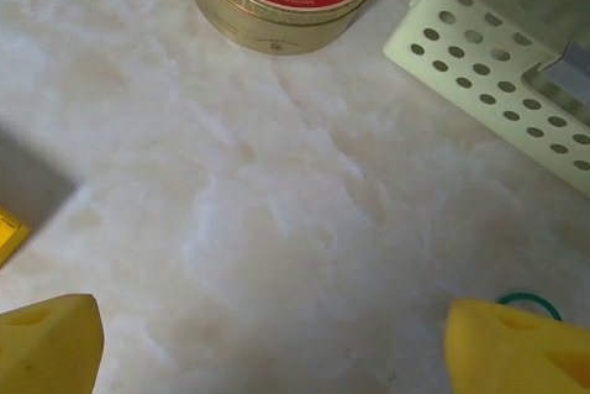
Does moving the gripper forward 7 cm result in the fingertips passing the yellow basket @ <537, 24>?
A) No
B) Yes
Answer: A
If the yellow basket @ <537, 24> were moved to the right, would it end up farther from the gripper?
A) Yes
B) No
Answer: A
